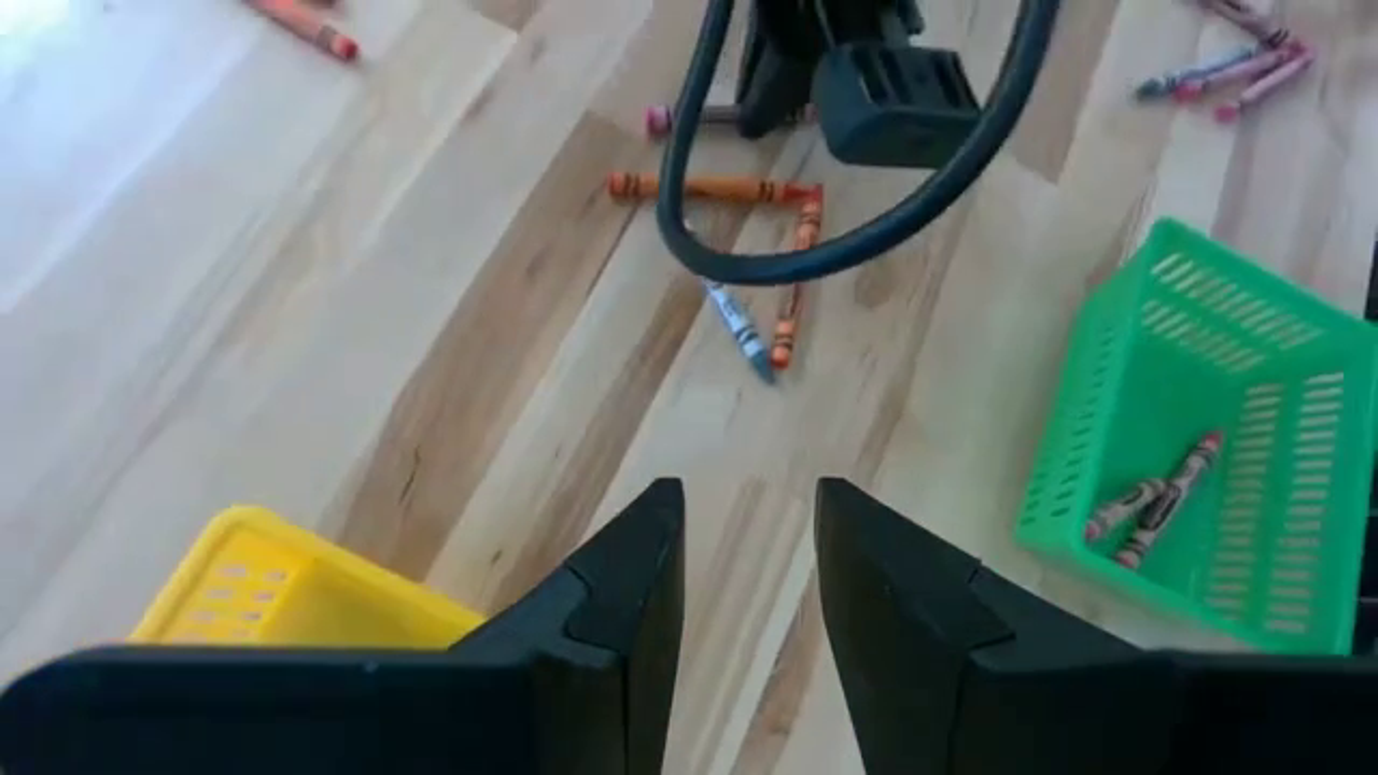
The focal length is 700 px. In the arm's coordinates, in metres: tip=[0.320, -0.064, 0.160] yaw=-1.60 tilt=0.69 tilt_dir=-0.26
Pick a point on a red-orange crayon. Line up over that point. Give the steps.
Red-orange crayon: at (629, 186)
Going straight down, the gripper lands at: (639, 577)
Error right in the picture ~ -0.010 m
Error up in the picture ~ 0.164 m
Picture right, in the arm's axes = (cos(yaw), sin(yaw)) = (cos(-1.60), sin(-1.60)) = (-0.029, -1.000)
Picture up, in the arm's axes = (-sin(yaw), cos(yaw)) = (1.000, -0.029)
Move = error right * picture right + error up * picture up = -0.010 * (-0.029, -1.000) + 0.164 * (1.000, -0.029) = (0.164, 0.005) m
New position = tip + move = (0.320, -0.064) + (0.164, 0.005) = (0.484, -0.059) m
Length of the move = sqrt(0.164**2 + 0.005**2) = 0.164 m
Lined up to begin with (within 0.02 m)? 0.164 >= 0.02, so no
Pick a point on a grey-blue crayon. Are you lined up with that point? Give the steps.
Grey-blue crayon: at (735, 315)
Going straight down, the gripper lands at: (639, 577)
Error right in the picture ~ 0.036 m
Error up in the picture ~ 0.107 m
Picture right, in the arm's axes = (cos(yaw), sin(yaw)) = (cos(-1.60), sin(-1.60)) = (-0.029, -1.000)
Picture up, in the arm's axes = (-sin(yaw), cos(yaw)) = (1.000, -0.029)
Move = error right * picture right + error up * picture up = 0.036 * (-0.029, -1.000) + 0.107 * (1.000, -0.029) = (0.106, -0.039) m
New position = tip + move = (0.320, -0.064) + (0.106, -0.039) = (0.426, -0.103) m
Length of the move = sqrt(0.106**2 + (-0.039)**2) = 0.113 m
Lined up (within 0.02 m)? 0.113 >= 0.02, so no
